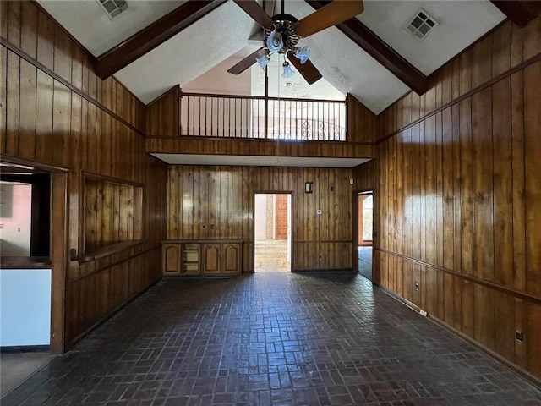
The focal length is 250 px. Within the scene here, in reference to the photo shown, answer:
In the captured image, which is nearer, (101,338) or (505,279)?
(505,279)

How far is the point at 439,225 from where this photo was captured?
11.3 feet

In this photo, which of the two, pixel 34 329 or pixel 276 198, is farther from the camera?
pixel 276 198

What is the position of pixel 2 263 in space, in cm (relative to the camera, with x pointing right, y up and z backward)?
(-284, -64, -270)

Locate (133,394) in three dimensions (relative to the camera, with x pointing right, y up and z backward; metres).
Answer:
(-1.15, -1.60, -2.12)

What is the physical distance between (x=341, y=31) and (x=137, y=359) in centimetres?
497

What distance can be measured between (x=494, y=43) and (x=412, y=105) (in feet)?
4.56

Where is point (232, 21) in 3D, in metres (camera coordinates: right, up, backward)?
(-0.58, 2.79, -3.91)

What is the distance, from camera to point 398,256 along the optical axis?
4.45m

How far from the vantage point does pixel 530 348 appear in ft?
7.57

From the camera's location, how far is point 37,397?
6.80ft

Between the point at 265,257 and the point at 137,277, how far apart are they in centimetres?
449

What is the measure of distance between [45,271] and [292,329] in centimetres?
290

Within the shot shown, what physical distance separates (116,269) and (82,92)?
95.0 inches

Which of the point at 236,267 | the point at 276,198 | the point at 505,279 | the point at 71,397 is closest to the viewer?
the point at 71,397

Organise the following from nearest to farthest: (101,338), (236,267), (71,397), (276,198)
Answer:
(71,397)
(101,338)
(236,267)
(276,198)

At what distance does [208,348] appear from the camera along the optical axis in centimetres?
282

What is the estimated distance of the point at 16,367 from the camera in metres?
2.44

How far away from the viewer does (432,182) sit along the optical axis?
11.9 ft

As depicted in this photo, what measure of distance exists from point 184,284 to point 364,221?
8848 millimetres

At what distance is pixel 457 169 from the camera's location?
3.16m

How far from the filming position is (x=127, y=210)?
179 inches

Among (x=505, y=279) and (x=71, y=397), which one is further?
(x=505, y=279)
